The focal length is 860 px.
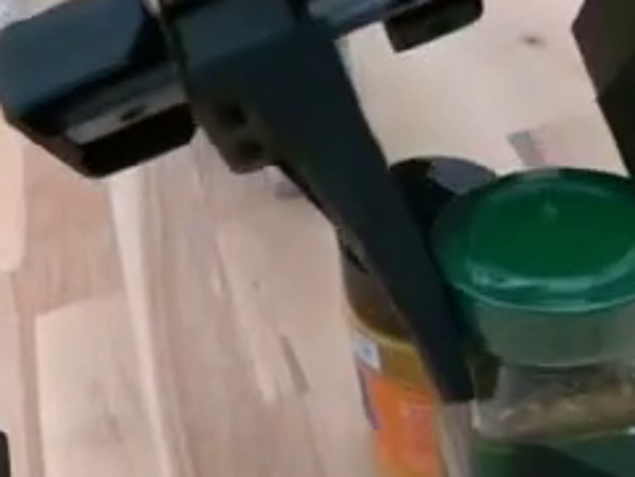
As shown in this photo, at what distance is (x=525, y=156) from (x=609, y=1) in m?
0.211

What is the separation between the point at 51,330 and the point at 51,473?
2.87 inches

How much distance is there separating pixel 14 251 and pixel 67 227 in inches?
1.11

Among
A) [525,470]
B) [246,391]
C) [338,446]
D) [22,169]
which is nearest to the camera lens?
[525,470]

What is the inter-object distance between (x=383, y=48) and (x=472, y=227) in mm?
304

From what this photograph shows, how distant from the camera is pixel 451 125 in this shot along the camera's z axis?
1.353 ft

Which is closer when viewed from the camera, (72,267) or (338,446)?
(338,446)

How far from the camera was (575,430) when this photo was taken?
17.3 centimetres

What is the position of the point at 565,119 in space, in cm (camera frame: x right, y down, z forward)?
(10.5, -5.0, 40.1)

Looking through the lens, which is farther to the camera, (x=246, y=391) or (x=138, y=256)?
(x=138, y=256)

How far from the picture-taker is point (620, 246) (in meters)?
0.162

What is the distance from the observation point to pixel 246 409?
318 mm

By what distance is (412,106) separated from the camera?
42.6cm

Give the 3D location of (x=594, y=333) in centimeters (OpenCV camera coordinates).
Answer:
(4.7, 1.7, 15.7)

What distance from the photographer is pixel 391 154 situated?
1.329 feet

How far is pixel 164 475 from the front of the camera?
30.2cm

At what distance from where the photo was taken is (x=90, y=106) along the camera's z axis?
6.64 inches

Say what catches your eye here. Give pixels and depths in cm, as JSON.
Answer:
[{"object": "jar", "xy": [562, 388], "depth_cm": 16.8}]
